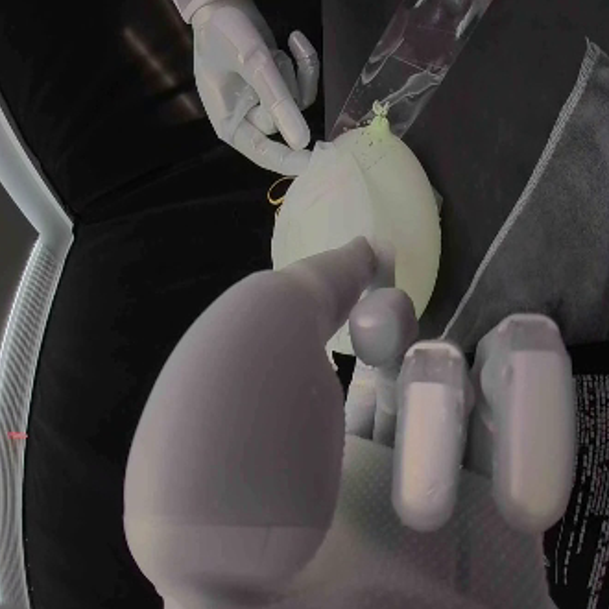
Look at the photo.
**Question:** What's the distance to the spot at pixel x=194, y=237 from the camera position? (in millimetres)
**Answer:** Maybe 987 millimetres.

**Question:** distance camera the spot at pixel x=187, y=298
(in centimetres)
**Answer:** Around 89.6 centimetres.

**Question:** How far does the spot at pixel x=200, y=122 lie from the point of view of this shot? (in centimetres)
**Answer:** Roughly 101.7 centimetres from the viewpoint.

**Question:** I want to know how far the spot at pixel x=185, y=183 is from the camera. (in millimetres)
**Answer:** 1085 millimetres, roughly.

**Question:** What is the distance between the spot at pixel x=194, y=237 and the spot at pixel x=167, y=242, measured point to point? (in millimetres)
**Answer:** The distance is about 136 millimetres.

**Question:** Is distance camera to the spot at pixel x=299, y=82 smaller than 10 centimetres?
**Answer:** No.

